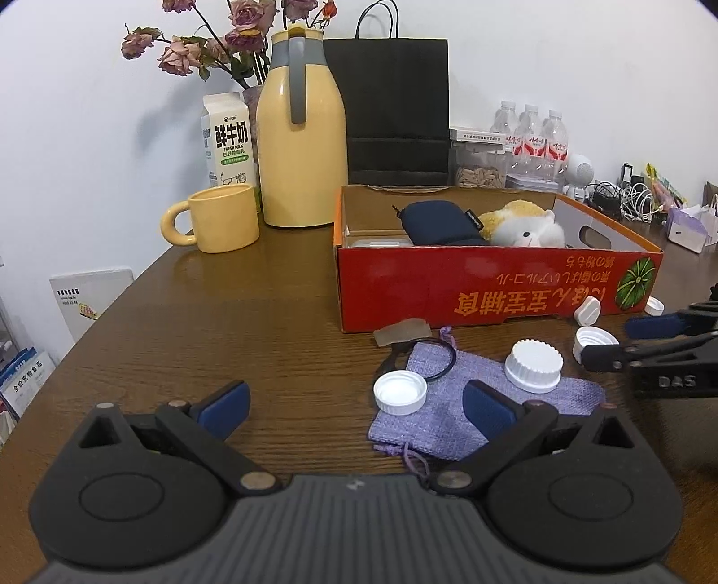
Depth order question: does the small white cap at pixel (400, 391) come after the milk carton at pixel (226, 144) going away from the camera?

No

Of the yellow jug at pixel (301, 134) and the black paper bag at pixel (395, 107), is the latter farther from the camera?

Yes

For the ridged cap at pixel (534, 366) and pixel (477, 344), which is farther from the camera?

Pixel (477, 344)

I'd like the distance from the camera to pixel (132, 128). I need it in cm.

60.4 centimeters

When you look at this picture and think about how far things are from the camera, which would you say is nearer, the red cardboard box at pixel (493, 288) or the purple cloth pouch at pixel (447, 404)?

The purple cloth pouch

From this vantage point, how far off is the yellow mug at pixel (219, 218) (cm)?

39.8 centimeters

